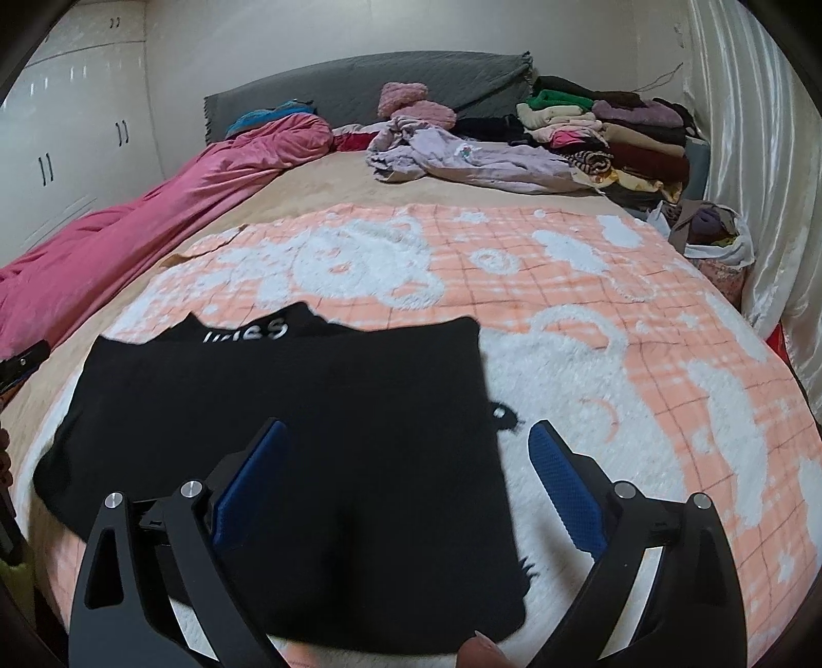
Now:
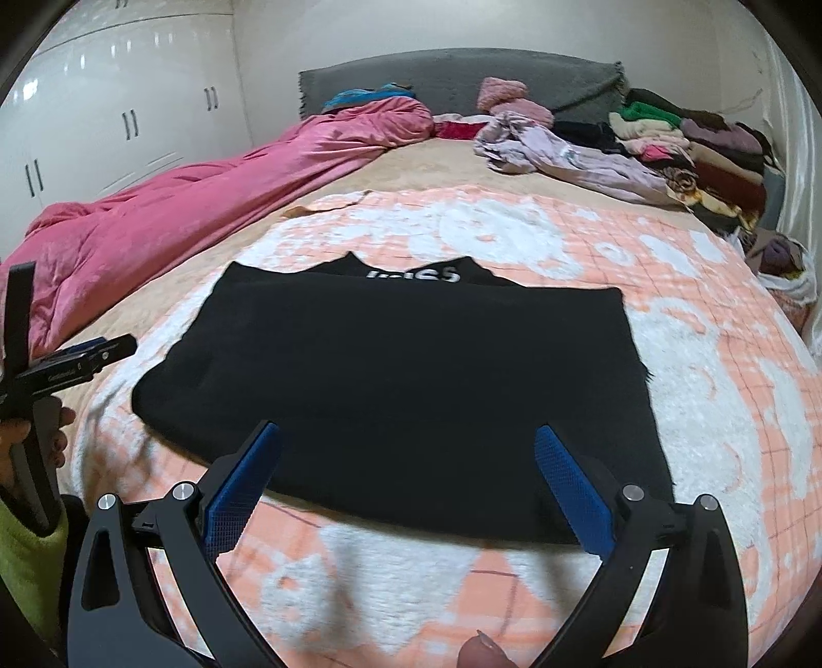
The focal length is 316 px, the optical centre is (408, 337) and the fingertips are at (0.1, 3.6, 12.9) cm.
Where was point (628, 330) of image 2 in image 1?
[483, 371]
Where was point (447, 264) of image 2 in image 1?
[275, 316]
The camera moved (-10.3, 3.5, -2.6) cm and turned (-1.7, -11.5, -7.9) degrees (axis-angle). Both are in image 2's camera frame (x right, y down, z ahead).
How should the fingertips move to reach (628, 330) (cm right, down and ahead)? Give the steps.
In image 1: (483, 371)
Lens distortion: too large to triangulate
Depth by eye ~ 23.1 cm
Right of the camera ~ 19.5 cm
Down from the camera ~ -0.6 cm
From the fingertips = (right, down, depth) - fingertips = (19.5, -0.6, 23.1) - (0.1, 3.6, 12.9) = (19.4, -4.2, 10.2) cm
Is that point where the fingertips would close? no
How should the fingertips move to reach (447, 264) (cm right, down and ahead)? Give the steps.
In image 1: (275, 316)
Lens distortion: too large to triangulate
Depth by eye ~ 31.7 cm
Right of the camera ~ 4.0 cm
Down from the camera ~ -7.5 cm
From the fingertips = (right, down, depth) - fingertips = (4.0, -7.5, 31.7) - (0.1, 3.6, 12.9) = (3.9, -11.1, 18.8) cm
Is that point where the fingertips would close? no
